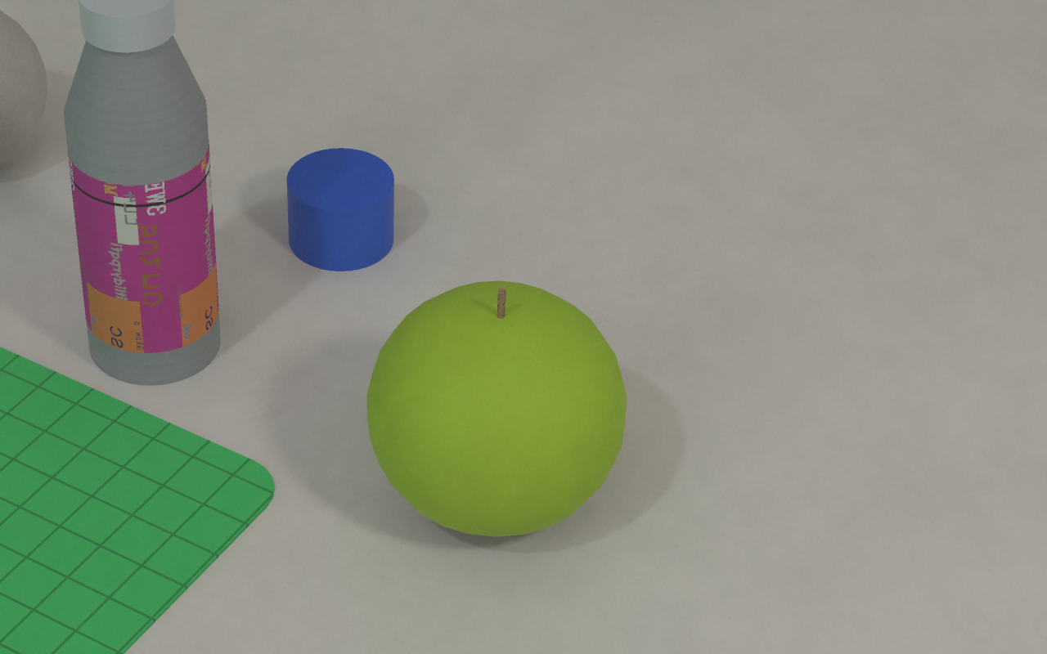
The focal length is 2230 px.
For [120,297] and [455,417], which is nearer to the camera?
[455,417]

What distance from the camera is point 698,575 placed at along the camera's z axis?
28.39 inches

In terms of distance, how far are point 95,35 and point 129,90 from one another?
0.020m

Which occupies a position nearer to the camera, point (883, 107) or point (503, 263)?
point (503, 263)

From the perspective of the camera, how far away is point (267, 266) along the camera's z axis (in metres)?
0.835

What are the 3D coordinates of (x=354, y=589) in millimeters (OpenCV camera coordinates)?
(-54, 83, 710)

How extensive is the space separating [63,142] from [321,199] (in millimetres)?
132

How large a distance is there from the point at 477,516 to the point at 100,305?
0.161 metres

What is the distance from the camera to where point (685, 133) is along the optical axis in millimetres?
914

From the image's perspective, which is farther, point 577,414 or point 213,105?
point 213,105

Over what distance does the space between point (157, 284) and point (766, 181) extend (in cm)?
26.3

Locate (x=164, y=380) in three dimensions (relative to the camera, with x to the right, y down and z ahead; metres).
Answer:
(-0.126, 0.019, 0.781)

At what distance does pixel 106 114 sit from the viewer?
713mm

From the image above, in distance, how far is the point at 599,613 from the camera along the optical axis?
0.707 metres

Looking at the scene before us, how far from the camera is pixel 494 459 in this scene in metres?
0.682

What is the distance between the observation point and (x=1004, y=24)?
0.989m

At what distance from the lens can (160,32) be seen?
70.5 centimetres
